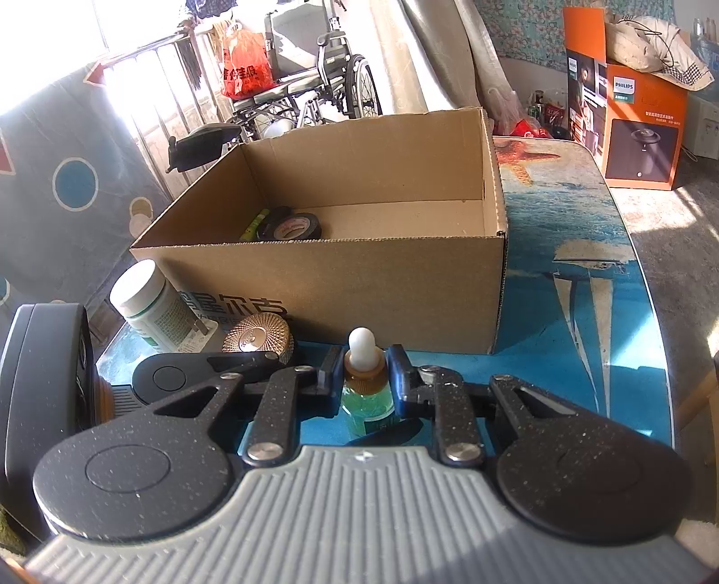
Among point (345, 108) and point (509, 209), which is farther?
point (345, 108)

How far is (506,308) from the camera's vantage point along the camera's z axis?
0.897 feet

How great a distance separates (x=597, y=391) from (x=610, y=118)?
124.7 centimetres

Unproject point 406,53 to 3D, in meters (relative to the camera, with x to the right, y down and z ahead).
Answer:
(0.164, -0.886, 1.121)

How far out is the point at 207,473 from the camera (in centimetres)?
4.8

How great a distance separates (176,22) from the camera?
126.0cm

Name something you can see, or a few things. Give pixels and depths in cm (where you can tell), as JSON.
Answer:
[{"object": "cardboard box", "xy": [324, 288], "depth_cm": 22.9}, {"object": "desk", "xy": [562, 324], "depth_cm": 24.7}, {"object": "dropper bottle", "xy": [366, 395]}]

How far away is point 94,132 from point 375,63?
4.082 feet

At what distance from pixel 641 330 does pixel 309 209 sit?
426mm

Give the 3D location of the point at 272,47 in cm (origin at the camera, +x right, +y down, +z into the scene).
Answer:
(-52.1, -129.5, 153.0)

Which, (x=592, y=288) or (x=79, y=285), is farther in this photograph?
(x=79, y=285)

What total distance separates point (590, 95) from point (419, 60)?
0.721m

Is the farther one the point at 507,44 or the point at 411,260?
the point at 507,44

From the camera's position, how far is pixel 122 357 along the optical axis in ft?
1.088

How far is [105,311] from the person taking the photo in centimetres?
116.3

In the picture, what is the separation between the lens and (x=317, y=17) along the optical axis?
4.531 ft

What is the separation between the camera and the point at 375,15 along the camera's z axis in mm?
1011

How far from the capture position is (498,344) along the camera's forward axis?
25.0 cm
